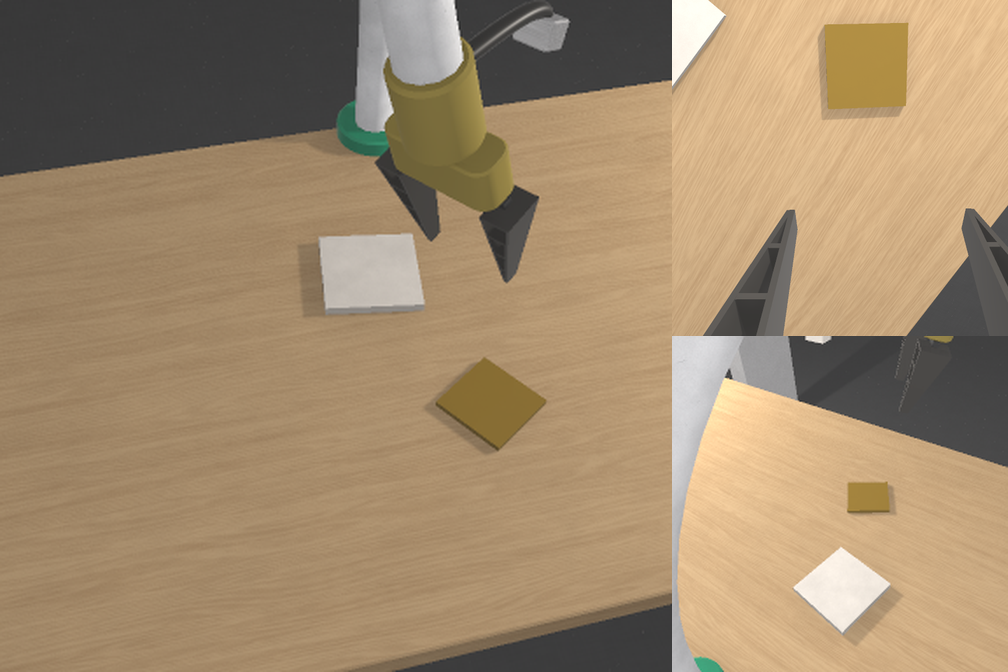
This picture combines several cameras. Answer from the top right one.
- Between the point at (806, 280) and the point at (802, 134), what's closest to the camera?
Options: the point at (806, 280) | the point at (802, 134)
- the point at (802, 134)
- How far from the camera would you say the point at (943, 18) is?
Options: 0.355 meters | 0.689 meters
- 0.355 meters
- Less than 0.3 meters between the lens and the tile at (866, 64)?
Options: No | Yes
- No
- As seen in the photo, which lies farther from the camera: the point at (878, 271) or the point at (759, 107)?
Options: the point at (878, 271) | the point at (759, 107)
- the point at (878, 271)
